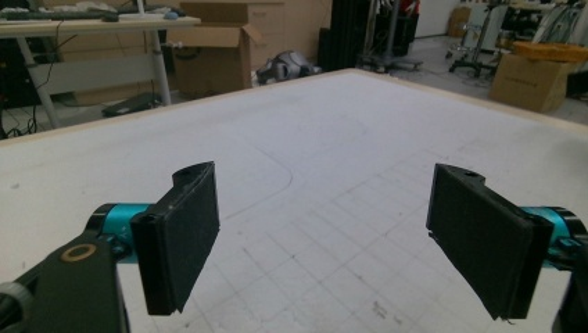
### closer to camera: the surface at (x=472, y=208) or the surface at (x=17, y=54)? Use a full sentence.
Of the two, the surface at (x=472, y=208) and the surface at (x=17, y=54), the one nearest the camera is the surface at (x=472, y=208).

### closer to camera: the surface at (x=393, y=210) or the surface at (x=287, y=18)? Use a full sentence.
Of the two, the surface at (x=393, y=210) and the surface at (x=287, y=18), the one nearest the camera is the surface at (x=393, y=210).

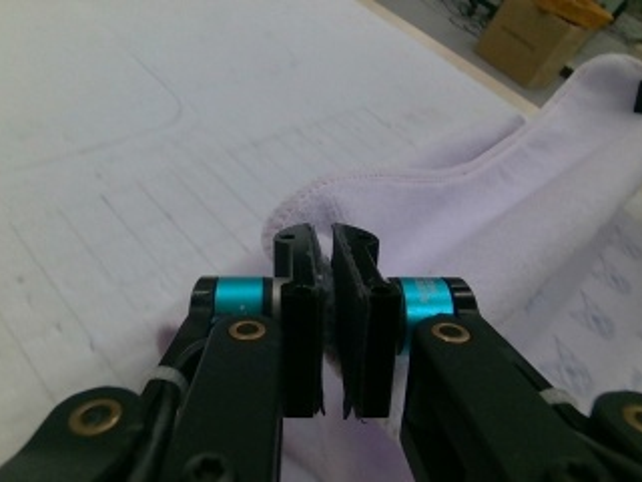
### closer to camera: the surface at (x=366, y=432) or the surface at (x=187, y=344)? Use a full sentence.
Of the two, the surface at (x=366, y=432) and the surface at (x=187, y=344), the one nearest the camera is the surface at (x=187, y=344).

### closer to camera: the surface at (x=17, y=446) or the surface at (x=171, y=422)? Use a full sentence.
Of the two, the surface at (x=17, y=446) and the surface at (x=171, y=422), the one nearest the camera is the surface at (x=171, y=422).

